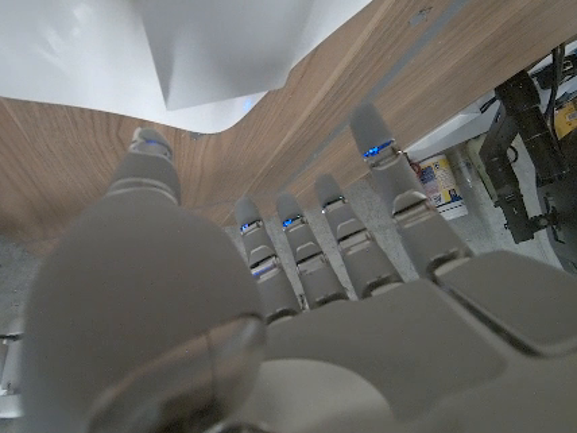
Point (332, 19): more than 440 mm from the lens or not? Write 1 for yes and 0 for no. 0
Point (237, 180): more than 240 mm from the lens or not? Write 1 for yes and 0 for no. 1
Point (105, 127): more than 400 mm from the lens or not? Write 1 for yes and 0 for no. 0
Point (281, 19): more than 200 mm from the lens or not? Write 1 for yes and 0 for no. 0
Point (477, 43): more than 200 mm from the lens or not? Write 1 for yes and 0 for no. 1
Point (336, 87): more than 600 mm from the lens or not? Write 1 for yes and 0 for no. 0
